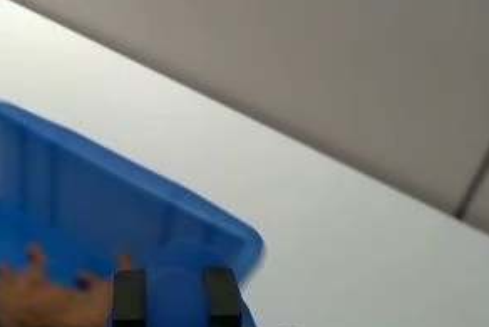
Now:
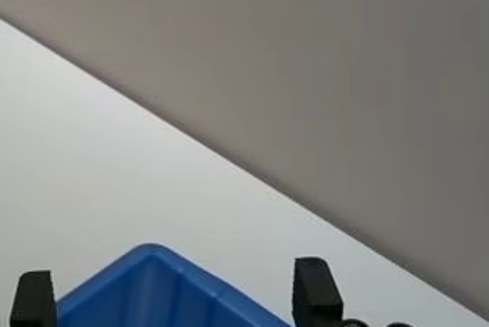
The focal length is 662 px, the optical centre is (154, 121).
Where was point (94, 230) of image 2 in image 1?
out of view
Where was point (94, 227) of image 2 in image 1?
out of view
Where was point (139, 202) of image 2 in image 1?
[3, 81]
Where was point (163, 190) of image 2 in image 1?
[27, 69]
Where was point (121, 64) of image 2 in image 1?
out of view
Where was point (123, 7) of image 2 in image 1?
out of view
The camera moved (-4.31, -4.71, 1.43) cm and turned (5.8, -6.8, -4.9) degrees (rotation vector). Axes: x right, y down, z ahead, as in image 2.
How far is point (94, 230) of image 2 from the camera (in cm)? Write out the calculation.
In image 1: out of view, so can't triangulate
Estimated depth ≈ 47.5 cm
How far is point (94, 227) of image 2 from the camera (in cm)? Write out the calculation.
In image 1: out of view, so can't triangulate
Estimated depth ≈ 47.7 cm
